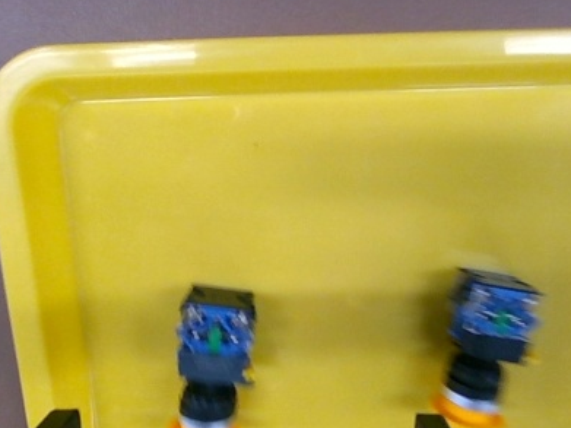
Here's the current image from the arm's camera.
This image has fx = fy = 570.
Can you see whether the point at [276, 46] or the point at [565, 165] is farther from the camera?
That's the point at [565, 165].
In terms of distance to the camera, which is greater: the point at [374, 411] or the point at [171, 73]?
Probably the point at [374, 411].
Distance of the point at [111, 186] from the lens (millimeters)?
280 mm, roughly.
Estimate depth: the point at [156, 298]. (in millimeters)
294 mm or so.
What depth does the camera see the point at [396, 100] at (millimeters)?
275 mm or so.
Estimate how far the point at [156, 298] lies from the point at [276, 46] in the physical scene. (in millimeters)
Approximately 142 mm.
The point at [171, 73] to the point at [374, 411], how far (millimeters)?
Best guess: 208 mm.
